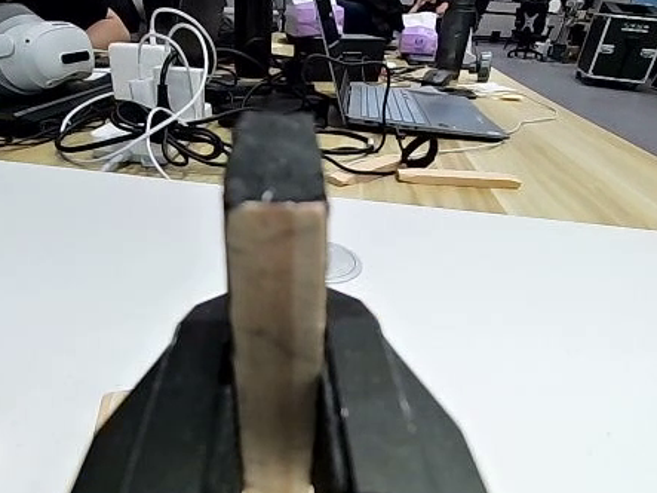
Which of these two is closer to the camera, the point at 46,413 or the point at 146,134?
the point at 46,413

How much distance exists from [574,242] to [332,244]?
0.670ft

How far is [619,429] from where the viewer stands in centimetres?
22.5

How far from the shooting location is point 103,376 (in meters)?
0.208

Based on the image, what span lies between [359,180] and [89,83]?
0.463m

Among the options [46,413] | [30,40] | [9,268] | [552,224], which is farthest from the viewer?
[30,40]

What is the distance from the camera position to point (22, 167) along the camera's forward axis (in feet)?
1.376

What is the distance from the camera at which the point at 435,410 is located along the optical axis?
0.063 metres

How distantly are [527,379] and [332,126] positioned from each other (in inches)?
20.79

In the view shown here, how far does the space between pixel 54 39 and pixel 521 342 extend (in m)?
0.638

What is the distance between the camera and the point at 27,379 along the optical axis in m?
0.200

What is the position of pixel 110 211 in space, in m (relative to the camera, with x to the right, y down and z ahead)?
(-0.181, -0.029, 0.357)

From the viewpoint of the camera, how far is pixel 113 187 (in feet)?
1.313

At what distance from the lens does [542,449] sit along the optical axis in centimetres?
20.8

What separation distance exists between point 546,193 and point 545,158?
0.461 ft

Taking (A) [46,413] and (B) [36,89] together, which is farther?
(B) [36,89]

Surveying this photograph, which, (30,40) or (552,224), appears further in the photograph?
(30,40)

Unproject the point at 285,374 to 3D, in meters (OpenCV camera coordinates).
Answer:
(-0.006, 0.019, 0.064)

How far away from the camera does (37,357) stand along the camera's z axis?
0.213 m

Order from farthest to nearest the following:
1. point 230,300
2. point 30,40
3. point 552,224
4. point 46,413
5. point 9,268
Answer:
point 30,40 > point 552,224 > point 9,268 > point 46,413 > point 230,300

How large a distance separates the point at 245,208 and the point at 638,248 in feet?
1.434

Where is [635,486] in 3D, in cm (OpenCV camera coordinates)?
(12.8, 10.1, 19.8)

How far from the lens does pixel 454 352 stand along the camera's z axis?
259mm
